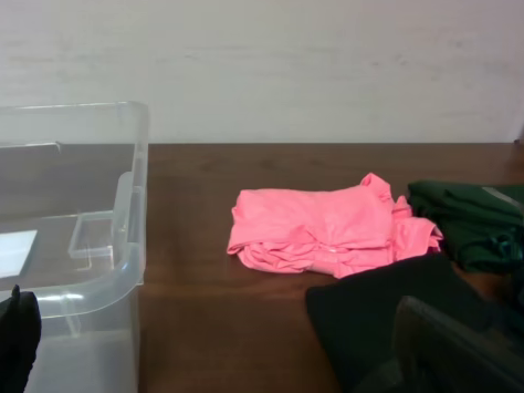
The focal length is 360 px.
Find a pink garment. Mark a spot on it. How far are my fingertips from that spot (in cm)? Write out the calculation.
Where the fingertips would meet: pixel (214, 324), depth: about 9.5 cm
Pink garment: pixel (341, 233), depth: about 34.7 cm
Ahead = object depth - fingertip depth = 34.7 - 9.5 = 25.2 cm
Right of the fingertips: about 12.2 cm
Down from the fingertips: about 0.5 cm
Distance = sqrt(ahead^2 + right^2 + down^2) = sqrt(25.2^2 + 12.2^2 + 0.5^2) = 28.0 cm
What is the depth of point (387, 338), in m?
0.24
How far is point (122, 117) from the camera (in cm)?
37.3
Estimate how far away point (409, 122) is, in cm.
59.9
